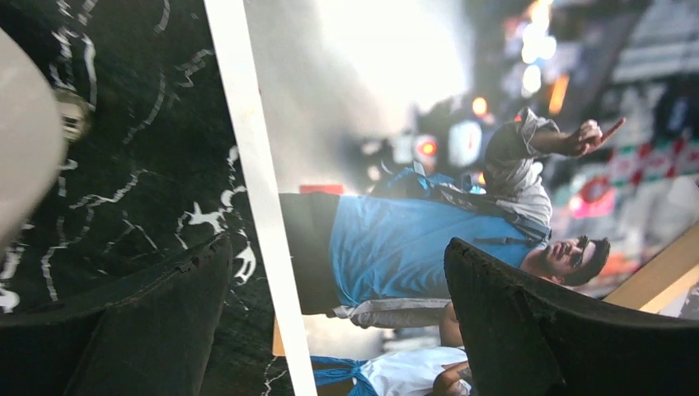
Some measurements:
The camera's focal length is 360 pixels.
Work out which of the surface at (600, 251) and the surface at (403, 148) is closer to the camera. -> The surface at (403, 148) is nearer.
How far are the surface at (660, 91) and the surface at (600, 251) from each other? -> Around 10.4 centimeters, point to point.
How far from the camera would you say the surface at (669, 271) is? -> I'd estimate 23.8 centimeters.
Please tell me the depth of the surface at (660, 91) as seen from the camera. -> Depth: 19.5 centimeters.
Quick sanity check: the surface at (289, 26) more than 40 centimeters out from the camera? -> no
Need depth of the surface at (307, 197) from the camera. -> It's 20.2 centimeters away.
